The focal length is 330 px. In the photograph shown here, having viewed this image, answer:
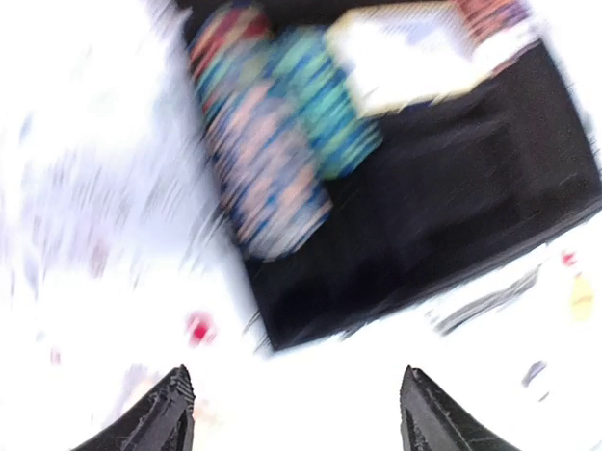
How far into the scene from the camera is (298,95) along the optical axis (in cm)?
15.8

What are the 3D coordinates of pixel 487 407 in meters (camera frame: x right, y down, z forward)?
(0.146, 0.142, 0.201)

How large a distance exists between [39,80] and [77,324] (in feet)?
0.635

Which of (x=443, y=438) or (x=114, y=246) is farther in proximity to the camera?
(x=114, y=246)

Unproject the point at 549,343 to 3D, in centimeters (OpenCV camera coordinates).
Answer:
(20.4, 9.8, 20.5)

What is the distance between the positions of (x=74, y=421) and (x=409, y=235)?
0.927 feet

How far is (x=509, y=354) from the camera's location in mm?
202

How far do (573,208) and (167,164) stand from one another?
0.923ft

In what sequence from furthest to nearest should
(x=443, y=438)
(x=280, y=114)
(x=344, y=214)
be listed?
(x=344, y=214) > (x=280, y=114) > (x=443, y=438)

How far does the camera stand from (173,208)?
192mm

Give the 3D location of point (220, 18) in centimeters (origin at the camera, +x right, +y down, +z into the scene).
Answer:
(-4.6, -11.9, 15.9)

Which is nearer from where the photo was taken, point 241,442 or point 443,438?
point 443,438

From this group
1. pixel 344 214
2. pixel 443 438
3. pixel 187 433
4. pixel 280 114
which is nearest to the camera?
pixel 443 438

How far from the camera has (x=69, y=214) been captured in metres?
0.188

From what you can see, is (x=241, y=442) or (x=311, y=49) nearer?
(x=311, y=49)

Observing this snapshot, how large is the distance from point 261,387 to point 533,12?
38.1 centimetres

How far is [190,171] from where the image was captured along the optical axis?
0.633 ft

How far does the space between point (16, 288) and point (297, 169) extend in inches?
9.06

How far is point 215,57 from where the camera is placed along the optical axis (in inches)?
6.33

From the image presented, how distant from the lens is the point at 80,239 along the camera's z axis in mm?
188

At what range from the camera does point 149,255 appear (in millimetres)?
190

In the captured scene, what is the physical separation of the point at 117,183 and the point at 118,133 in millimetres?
34

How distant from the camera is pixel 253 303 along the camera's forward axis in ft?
0.629
